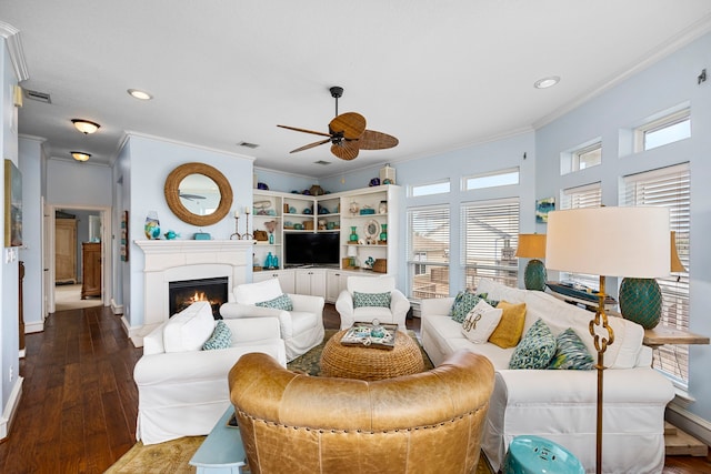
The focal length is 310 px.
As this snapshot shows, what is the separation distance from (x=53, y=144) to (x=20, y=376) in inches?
136

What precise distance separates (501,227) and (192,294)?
4632 mm

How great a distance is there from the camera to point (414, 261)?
17.7 ft

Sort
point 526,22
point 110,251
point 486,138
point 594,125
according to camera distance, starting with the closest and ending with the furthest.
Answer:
point 526,22
point 594,125
point 486,138
point 110,251

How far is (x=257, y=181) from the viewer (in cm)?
605

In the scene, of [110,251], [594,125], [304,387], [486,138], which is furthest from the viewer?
[110,251]

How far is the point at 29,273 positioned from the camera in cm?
450

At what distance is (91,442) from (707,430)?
13.7ft

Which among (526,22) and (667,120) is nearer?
(526,22)

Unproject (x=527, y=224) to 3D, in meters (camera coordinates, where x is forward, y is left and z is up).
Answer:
(4.05, -2.28, 0.16)

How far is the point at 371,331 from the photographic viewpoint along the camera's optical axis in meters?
2.93

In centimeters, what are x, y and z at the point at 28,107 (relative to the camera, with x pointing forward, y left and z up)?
(331, 355, 141)

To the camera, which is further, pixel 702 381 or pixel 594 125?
pixel 594 125

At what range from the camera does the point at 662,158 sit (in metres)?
2.39

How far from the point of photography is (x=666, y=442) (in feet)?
6.66

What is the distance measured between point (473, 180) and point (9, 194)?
5.02m

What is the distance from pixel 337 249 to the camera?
6.39 meters

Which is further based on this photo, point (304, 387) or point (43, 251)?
point (43, 251)

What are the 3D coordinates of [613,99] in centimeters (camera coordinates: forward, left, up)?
(280, -237, 126)

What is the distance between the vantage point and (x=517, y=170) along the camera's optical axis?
421 centimetres

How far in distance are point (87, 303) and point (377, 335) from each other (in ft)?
21.9

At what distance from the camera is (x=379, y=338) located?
110 inches

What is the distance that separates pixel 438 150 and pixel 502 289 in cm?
256
